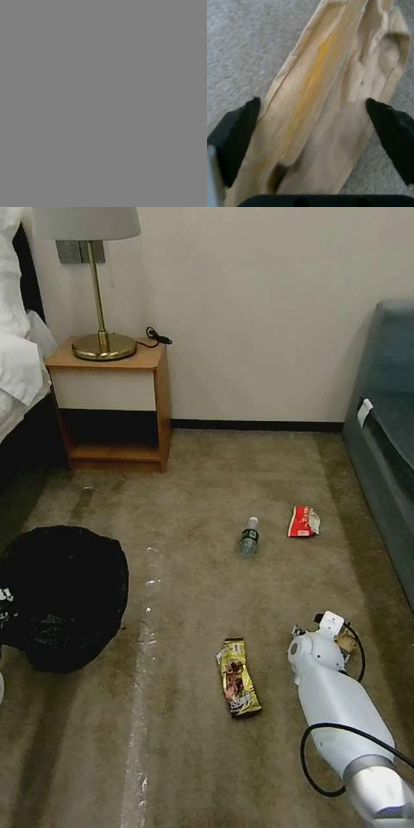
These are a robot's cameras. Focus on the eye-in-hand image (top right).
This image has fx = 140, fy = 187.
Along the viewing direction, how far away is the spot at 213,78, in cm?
15.4 cm.
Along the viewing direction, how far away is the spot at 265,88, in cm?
15.3 cm.
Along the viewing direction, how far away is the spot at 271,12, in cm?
17.8 cm.
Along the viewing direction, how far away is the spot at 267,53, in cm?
16.4 cm.
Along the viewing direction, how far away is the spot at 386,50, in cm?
16.8 cm.
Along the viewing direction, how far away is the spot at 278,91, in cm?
14.8 cm.
